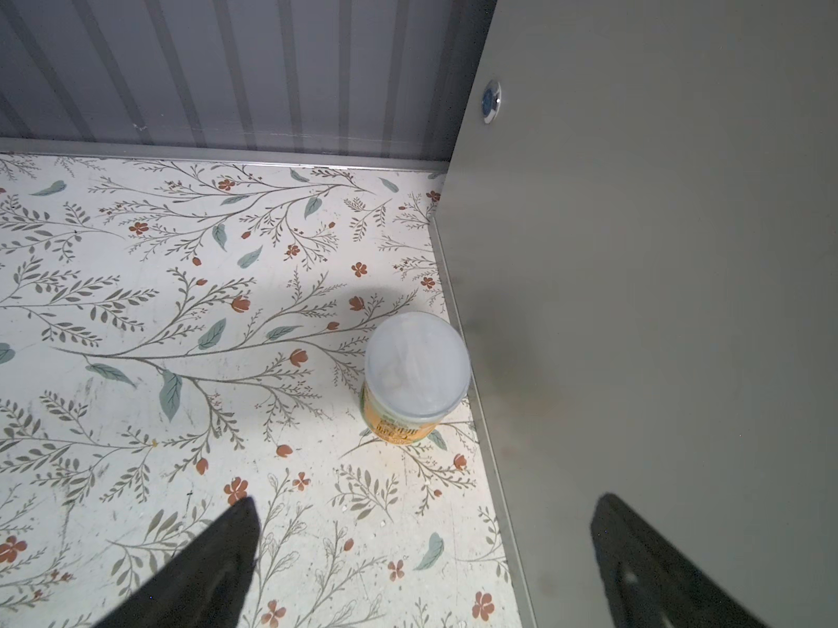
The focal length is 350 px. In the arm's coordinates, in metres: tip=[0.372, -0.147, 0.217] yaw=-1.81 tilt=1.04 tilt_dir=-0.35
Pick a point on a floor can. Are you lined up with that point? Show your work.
Floor can: at (415, 369)
Going straight down, the gripper lands at: (370, 542)
Error right in the picture ≈ 0.018 m
Error up in the picture ≈ 0.093 m
Picture right, in the arm's axes = (cos(yaw), sin(yaw)) = (cos(-1.81), sin(-1.81)) = (-0.237, -0.972)
Picture up, in the arm's axes = (-sin(yaw), cos(yaw)) = (0.972, -0.237)
Move = error right × picture right + error up × picture up = 0.018 × (-0.237, -0.972) + 0.093 × (0.972, -0.237) = (0.086, -0.040) m
New position = tip + move = (0.372, -0.147) + (0.086, -0.040) = (0.458, -0.187) m
Length of the move = √(0.086² + (-0.040)²) = 0.095 m
Lined up (within 0.02 m)? 0.095 ≥ 0.02, so no
